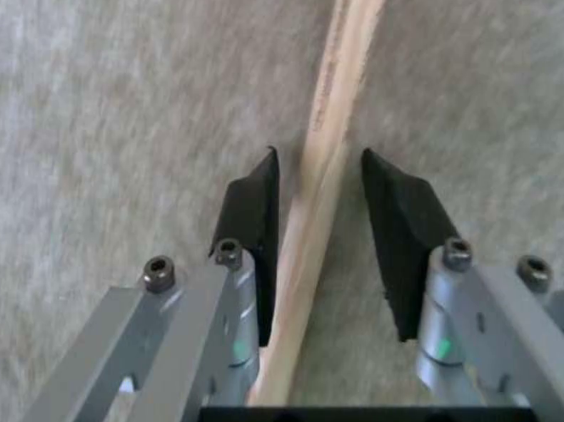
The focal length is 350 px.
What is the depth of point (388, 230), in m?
0.098
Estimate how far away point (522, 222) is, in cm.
11.6
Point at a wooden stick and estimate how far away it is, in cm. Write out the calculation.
Position in the image: (333, 103)
Edge pixels: (300, 158), (343, 168)
Size in pixels = √((343 - 300)² + (168 - 158)²) = 44 px
Actual size ≈ 1.6 cm
Distance = focal length × actual size / size in pixels = 350 × 1.6 / 44 = 12.7 cm
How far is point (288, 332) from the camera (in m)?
0.125
